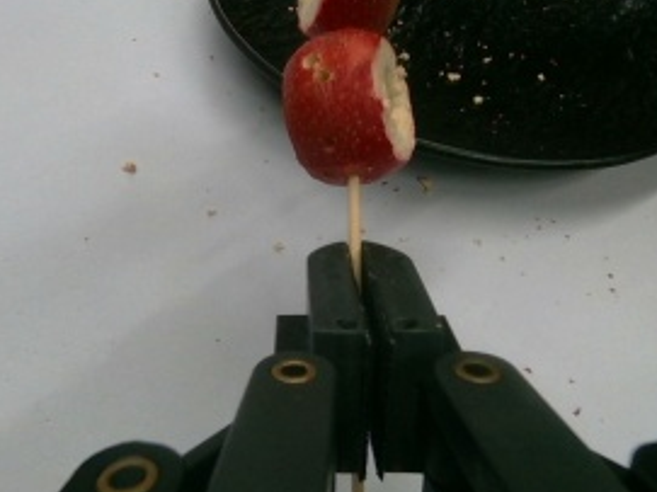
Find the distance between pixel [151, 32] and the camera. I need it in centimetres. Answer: ~20.9 cm.
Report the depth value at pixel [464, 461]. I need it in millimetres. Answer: ~62 mm.
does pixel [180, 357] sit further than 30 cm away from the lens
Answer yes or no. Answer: No.
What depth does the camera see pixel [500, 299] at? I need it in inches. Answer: ~6.2 in.
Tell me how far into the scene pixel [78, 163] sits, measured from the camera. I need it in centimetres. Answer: ~16.6 cm.
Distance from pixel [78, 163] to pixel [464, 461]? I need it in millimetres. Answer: ~151 mm.
